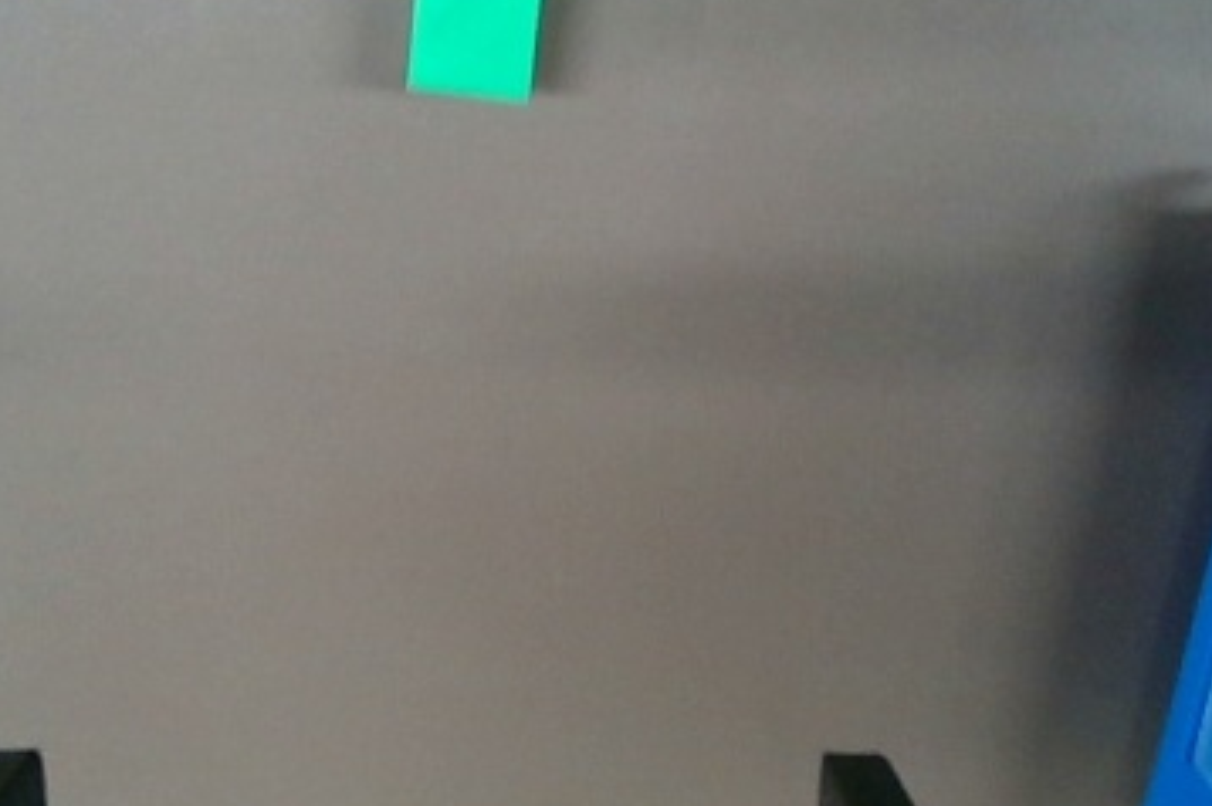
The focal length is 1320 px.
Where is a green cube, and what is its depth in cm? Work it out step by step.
Position in the image: (475, 15)
Edges: (414, 26), (536, 37)
Size in pixels = sqrt((536 - 414)^2 + (37 - 26)^2) = 122 px
True size ≈ 3.4 cm
Distance = focal length * true size / size in pixels = 1320 * 3.4 / 122 = 36.8 cm
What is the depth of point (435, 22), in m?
0.37
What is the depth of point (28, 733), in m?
0.49
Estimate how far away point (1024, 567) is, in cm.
45.8
